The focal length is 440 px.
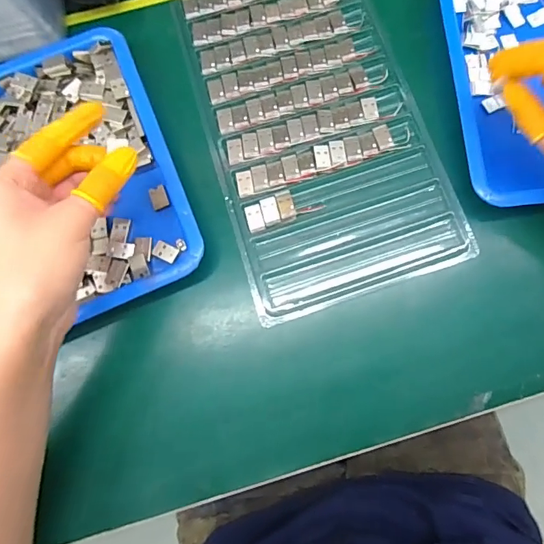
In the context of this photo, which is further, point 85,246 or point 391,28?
point 391,28

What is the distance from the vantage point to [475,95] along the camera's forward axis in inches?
12.62

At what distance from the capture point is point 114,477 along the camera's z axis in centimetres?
32.8

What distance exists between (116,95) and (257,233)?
6.08 inches

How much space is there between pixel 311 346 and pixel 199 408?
91 mm

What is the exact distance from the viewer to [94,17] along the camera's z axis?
37.7 centimetres

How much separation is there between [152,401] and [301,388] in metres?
0.108

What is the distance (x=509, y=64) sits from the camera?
0.248 metres

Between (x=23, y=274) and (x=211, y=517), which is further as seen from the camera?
(x=211, y=517)

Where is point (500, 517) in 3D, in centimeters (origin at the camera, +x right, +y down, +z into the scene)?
(21.0, 22.3, 40.7)

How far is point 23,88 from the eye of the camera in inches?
13.94

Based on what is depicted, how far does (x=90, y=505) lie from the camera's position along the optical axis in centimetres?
32.5

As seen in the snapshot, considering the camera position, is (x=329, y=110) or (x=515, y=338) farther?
(x=329, y=110)

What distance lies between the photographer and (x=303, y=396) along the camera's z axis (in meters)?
0.321

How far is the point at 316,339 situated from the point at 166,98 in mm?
229

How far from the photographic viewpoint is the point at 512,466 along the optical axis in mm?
456

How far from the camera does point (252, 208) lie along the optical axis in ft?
1.085

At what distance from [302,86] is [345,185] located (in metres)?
0.090

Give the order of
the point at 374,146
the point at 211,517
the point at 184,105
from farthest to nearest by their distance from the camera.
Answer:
the point at 211,517 > the point at 184,105 > the point at 374,146

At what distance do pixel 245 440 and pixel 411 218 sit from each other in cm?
19.7

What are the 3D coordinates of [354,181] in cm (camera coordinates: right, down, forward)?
(6.3, -7.0, 32.5)

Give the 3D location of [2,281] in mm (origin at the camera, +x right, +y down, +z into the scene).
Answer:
(-135, 3, 244)

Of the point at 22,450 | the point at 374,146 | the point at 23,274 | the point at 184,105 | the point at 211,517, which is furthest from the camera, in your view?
the point at 211,517
